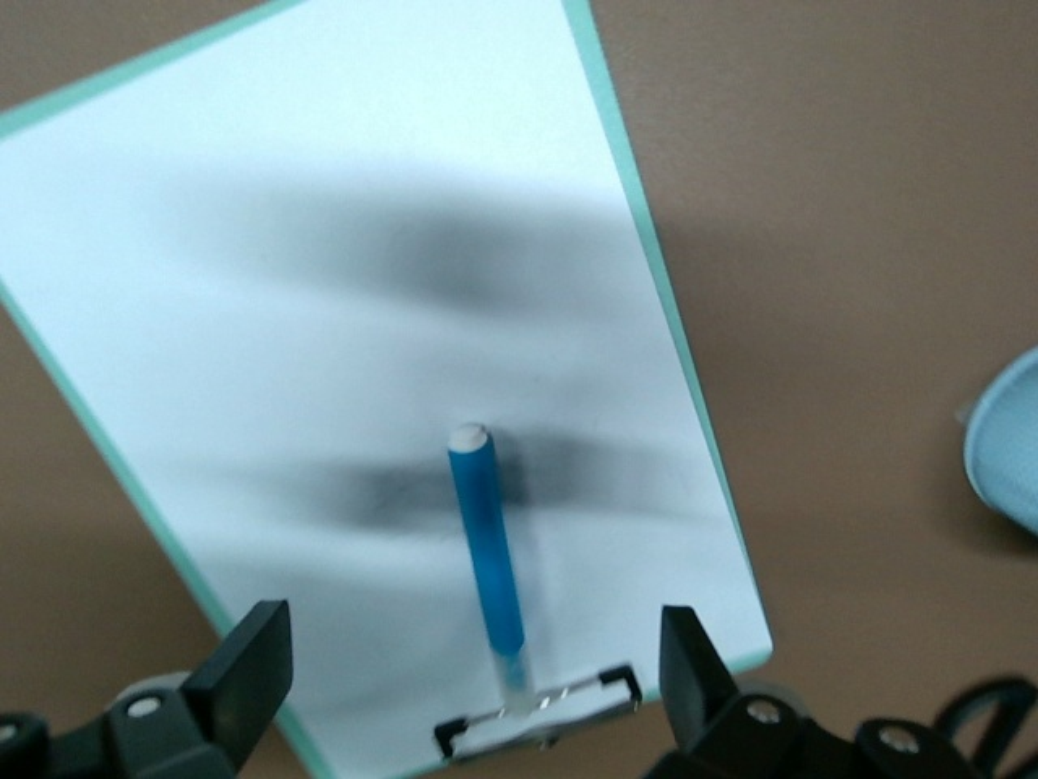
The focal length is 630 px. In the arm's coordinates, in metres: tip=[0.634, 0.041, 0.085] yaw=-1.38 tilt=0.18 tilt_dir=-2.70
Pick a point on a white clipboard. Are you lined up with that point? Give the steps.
White clipboard: pixel (359, 307)
Going straight down, the gripper lands at: (482, 491)
Offset right in the picture ≈ -0.042 m
Offset up in the picture ≈ 0.068 m
Picture right, in the arm's axes = (cos(yaw), sin(yaw)) = (cos(-1.38), sin(-1.38)) = (0.190, -0.982)
Picture up, in the arm's axes = (-sin(yaw), cos(yaw)) = (0.982, 0.190)
Move = offset right × picture right + offset up × picture up = -0.042 × (0.190, -0.982) + 0.068 × (0.982, 0.190) = (0.059, 0.054) m
Goal = tip + move = (0.634, 0.041) + (0.059, 0.054) = (0.693, 0.095) m
Distance to move = √(0.059² + 0.054²) = 0.080 m
Lined up (within 0.02 m)? 0.080 ≥ 0.02, so no
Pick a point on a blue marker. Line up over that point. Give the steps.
Blue marker: pixel (488, 546)
Going straight down, the gripper lands at: (482, 491)
Offset right in the picture ≈ 0.002 m
Offset up in the picture ≈ -0.025 m
Picture right, in the arm's axes = (cos(yaw), sin(yaw)) = (cos(-1.38), sin(-1.38)) = (0.190, -0.982)
Picture up, in the arm's axes = (-sin(yaw), cos(yaw)) = (0.982, 0.190)
Move = offset right × picture right + offset up × picture up = 0.002 × (0.190, -0.982) + (-0.025) × (0.982, 0.190) = (-0.024, -0.007) m
Goal = tip + move = (0.634, 0.041) + (-0.024, -0.007) = (0.610, 0.034) m
Distance to move = √((-0.024)² + (-0.007)²) = 0.025 m
Already lined up (within 0.02 m)? 0.025 ≥ 0.02, so no
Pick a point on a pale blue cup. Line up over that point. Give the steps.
Pale blue cup: pixel (1009, 447)
Going straight down, the gripper lands at: (482, 491)
Offset right in the picture ≈ 0.197 m
Offset up in the picture ≈ 0.014 m
Picture right, in the arm's axes = (cos(yaw), sin(yaw)) = (cos(-1.38), sin(-1.38)) = (0.190, -0.982)
Picture up, in the arm's axes = (-sin(yaw), cos(yaw)) = (0.982, 0.190)
Move = offset right × picture right + offset up × picture up = 0.197 × (0.190, -0.982) + 0.014 × (0.982, 0.190) = (0.051, -0.191) m
Goal = tip + move = (0.634, 0.041) + (0.051, -0.191) = (0.685, -0.150) m
Distance to move = √(0.051² + (-0.191)²) = 0.198 m
Already lined up (within 0.02 m)? 0.198 ≥ 0.02, so no
